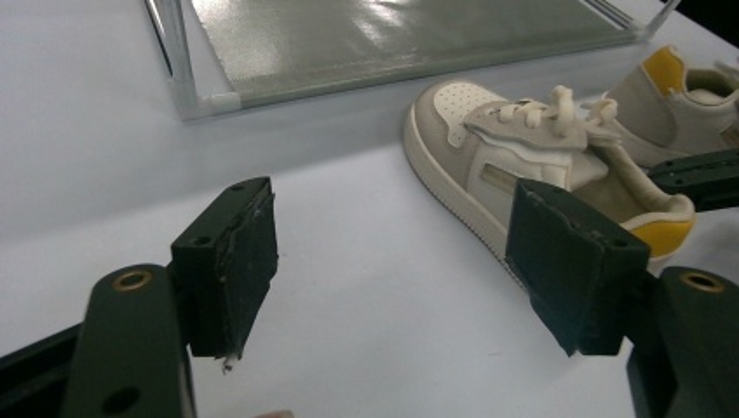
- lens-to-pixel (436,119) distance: 21.8 cm
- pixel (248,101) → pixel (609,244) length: 21.7 cm
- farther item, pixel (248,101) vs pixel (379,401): pixel (248,101)
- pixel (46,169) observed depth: 18.7 cm
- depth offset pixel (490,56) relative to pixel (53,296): 17.2 cm
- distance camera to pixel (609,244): 7.2 cm
